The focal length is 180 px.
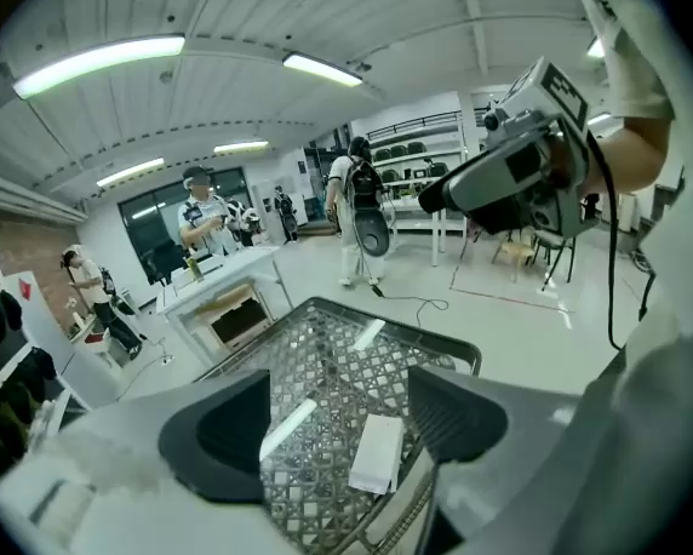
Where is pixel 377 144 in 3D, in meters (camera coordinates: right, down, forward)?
(0.604, -2.500, 3.016)

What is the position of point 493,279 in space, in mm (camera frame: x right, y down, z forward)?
(1540, 14, 1647)

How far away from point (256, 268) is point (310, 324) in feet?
2.035

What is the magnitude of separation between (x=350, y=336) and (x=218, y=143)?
4388 mm

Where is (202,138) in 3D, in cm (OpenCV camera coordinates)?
(-245.5, -244.4, 221.5)

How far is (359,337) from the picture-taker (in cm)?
52.2

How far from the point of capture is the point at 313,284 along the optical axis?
235.3cm

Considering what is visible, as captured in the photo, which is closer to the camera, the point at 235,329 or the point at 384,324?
the point at 384,324

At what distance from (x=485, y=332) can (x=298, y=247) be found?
12.349 ft

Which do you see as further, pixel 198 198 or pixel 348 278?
pixel 348 278

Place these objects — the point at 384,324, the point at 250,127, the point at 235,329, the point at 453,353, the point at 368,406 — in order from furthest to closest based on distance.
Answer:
the point at 250,127 > the point at 235,329 > the point at 384,324 > the point at 453,353 > the point at 368,406

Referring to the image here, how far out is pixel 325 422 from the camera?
31.6cm

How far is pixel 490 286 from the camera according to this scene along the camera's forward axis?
1.567 m

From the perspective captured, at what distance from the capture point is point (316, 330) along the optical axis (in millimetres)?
577

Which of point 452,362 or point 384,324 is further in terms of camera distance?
point 384,324

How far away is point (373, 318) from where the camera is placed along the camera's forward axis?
568 mm

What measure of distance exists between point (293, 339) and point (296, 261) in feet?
9.534

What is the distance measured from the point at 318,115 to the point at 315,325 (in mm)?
4366

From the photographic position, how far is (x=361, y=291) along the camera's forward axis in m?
1.992

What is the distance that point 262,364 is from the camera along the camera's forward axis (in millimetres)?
475

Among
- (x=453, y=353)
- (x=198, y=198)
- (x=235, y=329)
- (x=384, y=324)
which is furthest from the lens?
(x=198, y=198)

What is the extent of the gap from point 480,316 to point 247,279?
1711mm

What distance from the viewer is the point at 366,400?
1.147ft
